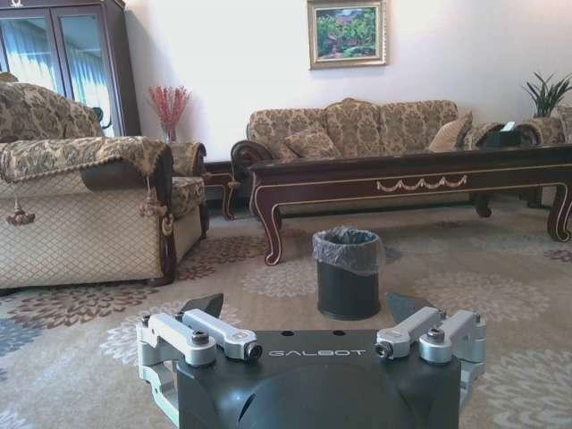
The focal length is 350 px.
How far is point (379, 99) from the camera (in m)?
3.66
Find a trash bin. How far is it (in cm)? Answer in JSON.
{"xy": [349, 254], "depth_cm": 112.3}
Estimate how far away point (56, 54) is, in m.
3.09
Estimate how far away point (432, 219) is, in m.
2.56
